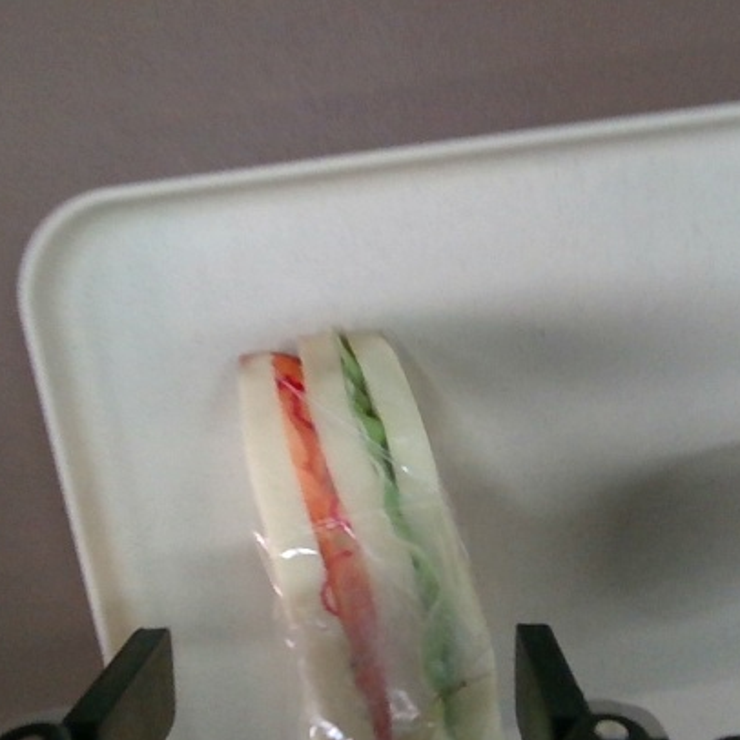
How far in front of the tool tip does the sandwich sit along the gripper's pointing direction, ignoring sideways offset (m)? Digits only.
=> 0.009
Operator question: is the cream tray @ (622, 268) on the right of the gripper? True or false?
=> true
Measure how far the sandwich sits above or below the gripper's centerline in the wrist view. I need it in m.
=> up by 0.009
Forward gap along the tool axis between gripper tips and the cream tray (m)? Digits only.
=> 0.067
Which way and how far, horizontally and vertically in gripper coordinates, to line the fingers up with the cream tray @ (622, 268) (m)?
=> right by 0.084 and up by 0.079
